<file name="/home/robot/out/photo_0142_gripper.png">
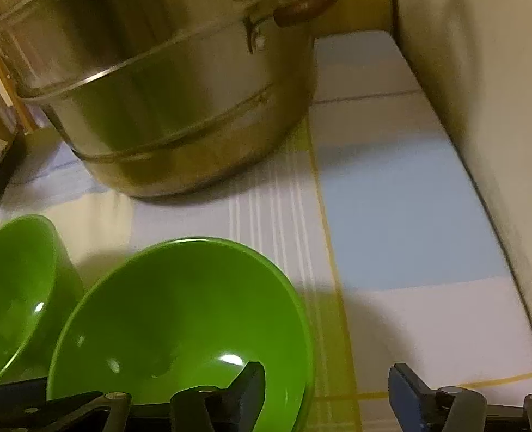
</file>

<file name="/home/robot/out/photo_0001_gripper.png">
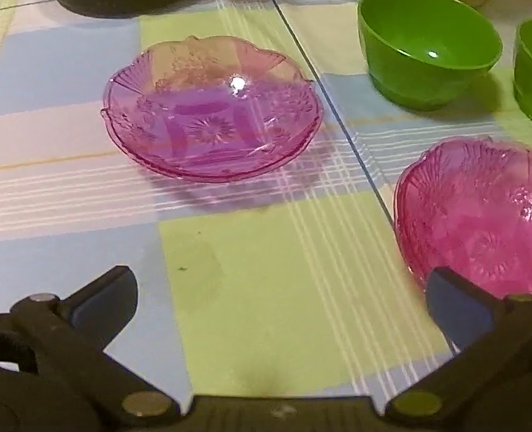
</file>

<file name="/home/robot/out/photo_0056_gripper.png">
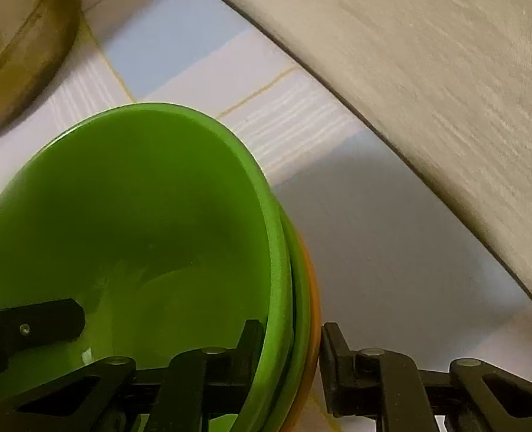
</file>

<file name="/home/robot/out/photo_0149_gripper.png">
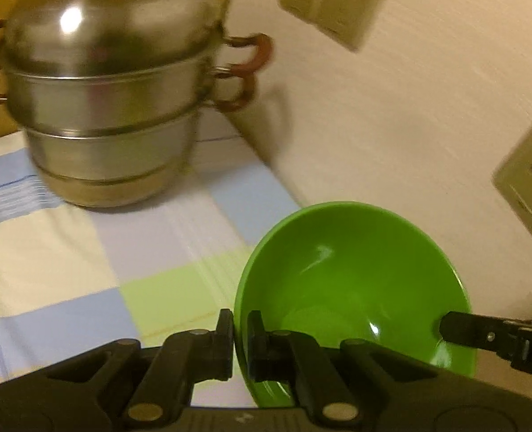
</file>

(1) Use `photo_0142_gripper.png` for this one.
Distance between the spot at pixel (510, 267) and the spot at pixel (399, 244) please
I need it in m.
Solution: 0.082
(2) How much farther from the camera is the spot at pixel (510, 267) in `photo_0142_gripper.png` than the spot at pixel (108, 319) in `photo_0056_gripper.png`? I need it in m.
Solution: 0.067
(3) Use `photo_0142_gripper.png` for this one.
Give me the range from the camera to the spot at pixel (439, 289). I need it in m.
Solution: 0.240
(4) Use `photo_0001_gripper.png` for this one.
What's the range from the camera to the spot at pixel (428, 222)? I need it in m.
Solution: 0.337
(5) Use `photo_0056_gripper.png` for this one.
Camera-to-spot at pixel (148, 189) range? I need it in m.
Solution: 0.165
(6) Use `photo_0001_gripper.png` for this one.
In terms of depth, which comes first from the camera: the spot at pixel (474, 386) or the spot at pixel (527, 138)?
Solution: spot at pixel (474, 386)
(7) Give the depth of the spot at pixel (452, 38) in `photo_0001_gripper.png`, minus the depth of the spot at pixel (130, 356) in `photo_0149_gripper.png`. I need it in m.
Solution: 0.357
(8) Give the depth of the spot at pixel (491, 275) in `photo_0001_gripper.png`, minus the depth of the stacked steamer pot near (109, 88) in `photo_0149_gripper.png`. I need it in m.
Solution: 0.050
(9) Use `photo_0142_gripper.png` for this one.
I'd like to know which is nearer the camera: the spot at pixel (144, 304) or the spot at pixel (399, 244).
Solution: spot at pixel (144, 304)
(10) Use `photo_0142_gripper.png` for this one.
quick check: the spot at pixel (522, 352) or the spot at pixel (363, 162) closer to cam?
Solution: spot at pixel (522, 352)
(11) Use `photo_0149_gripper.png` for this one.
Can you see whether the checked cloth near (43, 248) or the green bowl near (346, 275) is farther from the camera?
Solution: checked cloth
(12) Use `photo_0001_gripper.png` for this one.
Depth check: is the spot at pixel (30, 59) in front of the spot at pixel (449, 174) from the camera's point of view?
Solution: No
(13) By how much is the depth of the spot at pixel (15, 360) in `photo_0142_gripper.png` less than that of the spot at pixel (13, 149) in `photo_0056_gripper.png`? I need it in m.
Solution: 0.191
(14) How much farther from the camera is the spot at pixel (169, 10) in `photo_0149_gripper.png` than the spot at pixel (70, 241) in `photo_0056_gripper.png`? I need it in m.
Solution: 0.098
